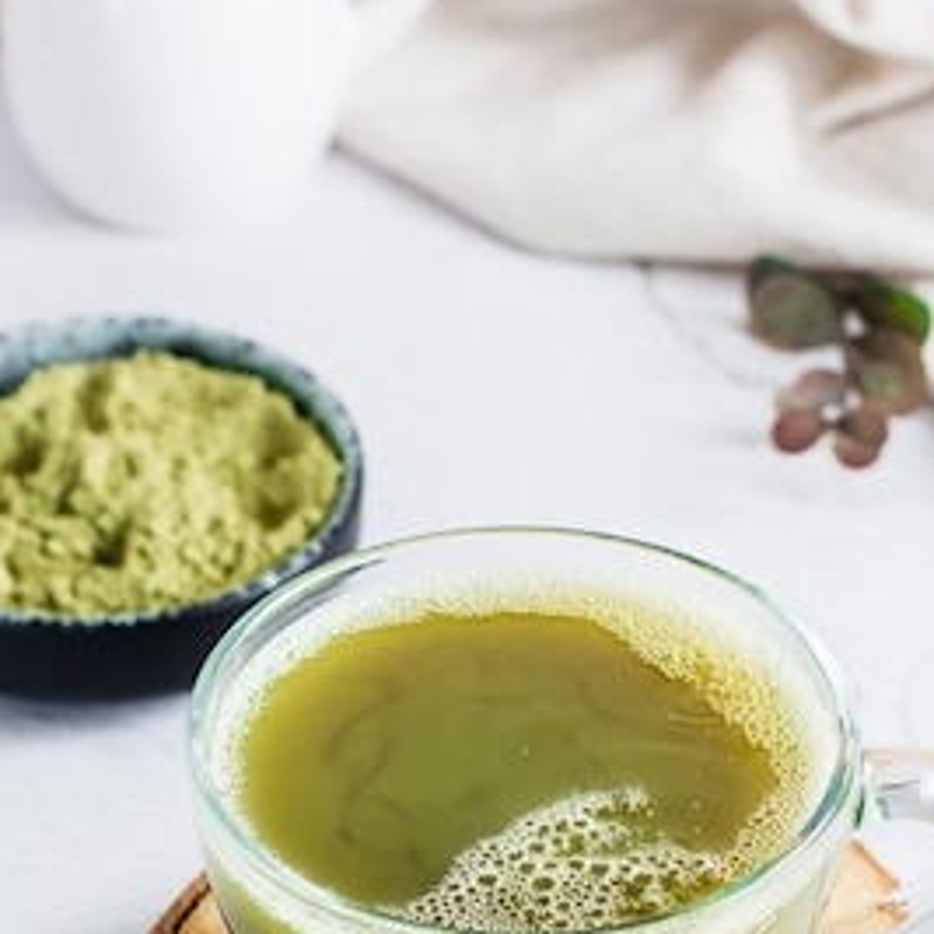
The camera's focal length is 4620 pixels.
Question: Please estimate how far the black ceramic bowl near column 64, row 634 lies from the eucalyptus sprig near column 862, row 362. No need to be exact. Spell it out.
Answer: nineteen centimetres

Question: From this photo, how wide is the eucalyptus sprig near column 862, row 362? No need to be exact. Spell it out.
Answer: four centimetres

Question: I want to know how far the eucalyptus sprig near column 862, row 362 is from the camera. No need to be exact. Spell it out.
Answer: ninety-two centimetres

